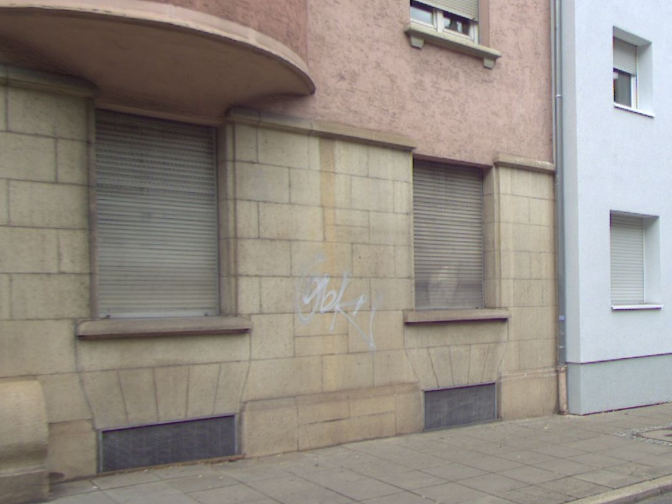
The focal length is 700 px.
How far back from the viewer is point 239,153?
729 cm

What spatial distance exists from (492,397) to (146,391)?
4.55 meters

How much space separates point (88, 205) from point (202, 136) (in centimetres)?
140

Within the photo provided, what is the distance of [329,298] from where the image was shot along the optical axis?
7.76 meters

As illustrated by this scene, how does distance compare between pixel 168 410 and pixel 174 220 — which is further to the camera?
pixel 174 220

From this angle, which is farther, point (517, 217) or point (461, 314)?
point (517, 217)

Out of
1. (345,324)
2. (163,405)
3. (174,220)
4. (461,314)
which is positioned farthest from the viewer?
(461,314)

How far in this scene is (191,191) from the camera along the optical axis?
7260mm

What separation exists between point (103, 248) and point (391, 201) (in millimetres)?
3187

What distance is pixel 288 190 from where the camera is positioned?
24.7ft

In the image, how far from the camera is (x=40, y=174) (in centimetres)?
629

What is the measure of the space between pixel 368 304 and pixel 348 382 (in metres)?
0.88

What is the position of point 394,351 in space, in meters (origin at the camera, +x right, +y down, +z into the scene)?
(0.69, 1.12, 8.15)

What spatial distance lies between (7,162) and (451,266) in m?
5.14

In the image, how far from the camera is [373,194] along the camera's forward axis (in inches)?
320

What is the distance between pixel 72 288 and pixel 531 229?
596 cm

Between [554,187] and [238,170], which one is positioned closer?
[238,170]

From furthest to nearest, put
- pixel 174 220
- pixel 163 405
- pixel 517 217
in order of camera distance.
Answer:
1. pixel 517 217
2. pixel 174 220
3. pixel 163 405

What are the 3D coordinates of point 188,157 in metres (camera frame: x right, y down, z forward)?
(-1.43, -0.89, 7.28)

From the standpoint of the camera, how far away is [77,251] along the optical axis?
6404 millimetres

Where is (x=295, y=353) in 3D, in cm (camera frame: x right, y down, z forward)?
(-42, 104, 747)

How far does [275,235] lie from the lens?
7.44 meters

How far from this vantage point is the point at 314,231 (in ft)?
25.3
